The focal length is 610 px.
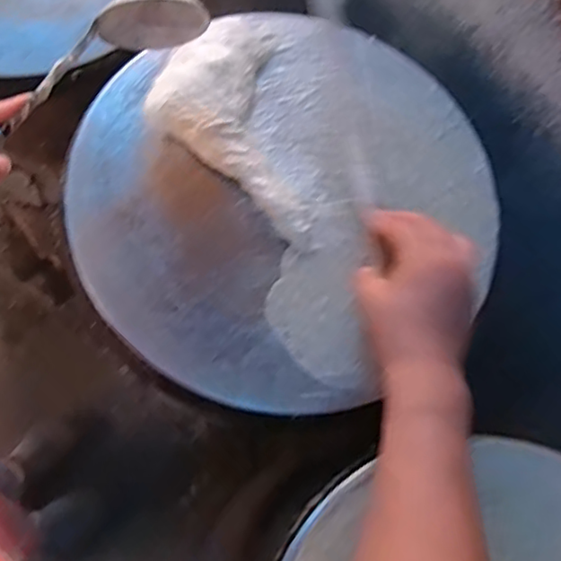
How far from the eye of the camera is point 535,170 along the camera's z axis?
0.712 metres

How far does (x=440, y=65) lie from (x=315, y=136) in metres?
0.256

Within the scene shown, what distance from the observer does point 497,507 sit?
1.762 feet

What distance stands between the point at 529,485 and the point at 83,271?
383 mm

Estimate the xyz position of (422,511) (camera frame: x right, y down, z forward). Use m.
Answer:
(0.072, 0.120, 0.389)

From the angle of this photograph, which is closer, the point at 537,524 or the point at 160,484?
the point at 537,524

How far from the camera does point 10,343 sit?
132.3 cm

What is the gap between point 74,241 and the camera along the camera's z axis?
0.518 m

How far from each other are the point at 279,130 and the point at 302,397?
231mm

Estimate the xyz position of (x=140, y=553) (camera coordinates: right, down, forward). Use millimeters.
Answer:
(-277, 509, 1263)

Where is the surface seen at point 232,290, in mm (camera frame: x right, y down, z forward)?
(-42, 6, 523)

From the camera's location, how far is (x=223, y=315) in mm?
518

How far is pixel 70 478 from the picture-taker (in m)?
1.246

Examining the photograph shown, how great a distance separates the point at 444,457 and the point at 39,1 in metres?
0.532

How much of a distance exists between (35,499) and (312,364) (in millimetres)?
938

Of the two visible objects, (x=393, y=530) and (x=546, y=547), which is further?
(x=546, y=547)

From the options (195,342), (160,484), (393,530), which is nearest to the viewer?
(393,530)

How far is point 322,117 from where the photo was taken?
0.572 metres

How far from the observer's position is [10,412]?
1.292 meters

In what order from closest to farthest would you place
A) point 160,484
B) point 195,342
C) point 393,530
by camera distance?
point 393,530 → point 195,342 → point 160,484

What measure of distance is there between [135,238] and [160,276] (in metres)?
0.040

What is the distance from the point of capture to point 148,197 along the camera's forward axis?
535mm
